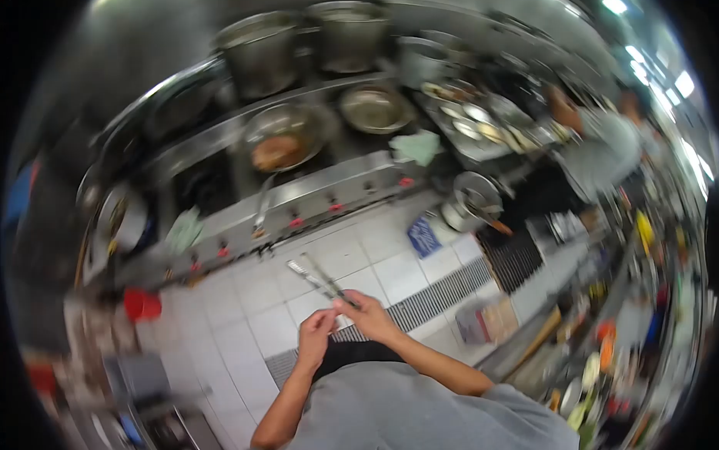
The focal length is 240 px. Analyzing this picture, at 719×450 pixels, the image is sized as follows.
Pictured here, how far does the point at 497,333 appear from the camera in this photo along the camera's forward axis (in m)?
1.090

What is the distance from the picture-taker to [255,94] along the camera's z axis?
83.9 cm

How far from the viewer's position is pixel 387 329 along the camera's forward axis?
0.395 m

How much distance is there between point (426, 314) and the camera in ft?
4.638

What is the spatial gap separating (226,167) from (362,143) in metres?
0.567

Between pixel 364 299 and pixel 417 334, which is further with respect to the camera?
pixel 417 334

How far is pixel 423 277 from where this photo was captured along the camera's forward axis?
152.1 centimetres

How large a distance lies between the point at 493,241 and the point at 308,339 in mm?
1735

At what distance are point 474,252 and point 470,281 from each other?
0.226 m

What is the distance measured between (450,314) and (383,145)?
115.3 cm

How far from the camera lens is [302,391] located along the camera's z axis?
0.363 metres

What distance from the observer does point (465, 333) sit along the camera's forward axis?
133.2 centimetres

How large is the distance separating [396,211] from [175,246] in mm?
1284

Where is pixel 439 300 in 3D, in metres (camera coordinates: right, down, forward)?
(0.533, 0.498, 1.460)

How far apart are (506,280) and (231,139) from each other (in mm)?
2032

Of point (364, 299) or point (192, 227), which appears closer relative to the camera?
point (364, 299)

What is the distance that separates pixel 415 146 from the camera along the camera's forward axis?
0.945 meters

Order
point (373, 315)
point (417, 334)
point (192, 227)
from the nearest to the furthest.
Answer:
point (373, 315)
point (192, 227)
point (417, 334)

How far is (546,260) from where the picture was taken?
1581 mm

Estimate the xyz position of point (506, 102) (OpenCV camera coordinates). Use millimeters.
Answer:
(869, -745, 1077)

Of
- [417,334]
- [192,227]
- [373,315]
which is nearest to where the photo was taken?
[373,315]

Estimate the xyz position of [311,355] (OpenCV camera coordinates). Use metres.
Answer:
(-0.095, 0.250, 0.400)
